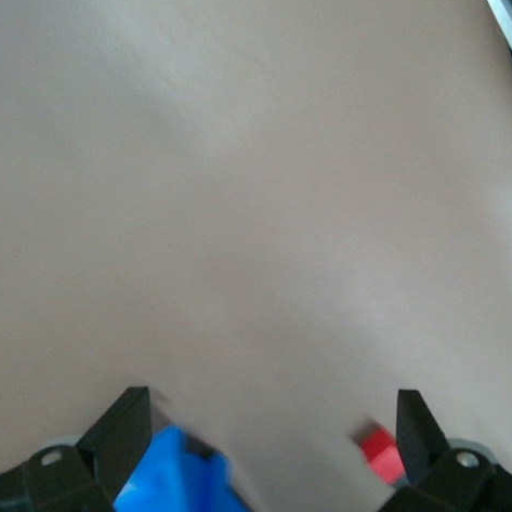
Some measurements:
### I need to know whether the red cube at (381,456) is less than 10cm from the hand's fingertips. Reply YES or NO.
NO

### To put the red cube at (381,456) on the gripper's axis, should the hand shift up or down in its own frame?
down

